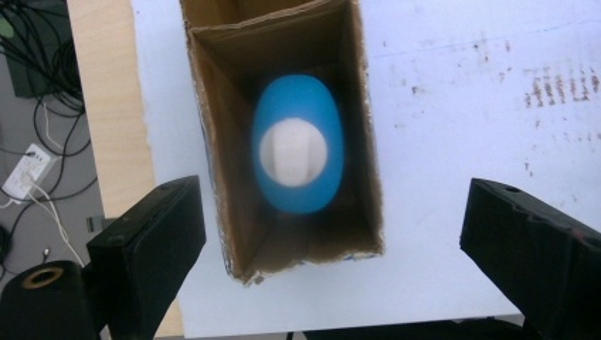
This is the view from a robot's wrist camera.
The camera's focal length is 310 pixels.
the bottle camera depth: 14 centimeters.
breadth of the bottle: 5 centimeters.
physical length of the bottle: 8 centimeters.
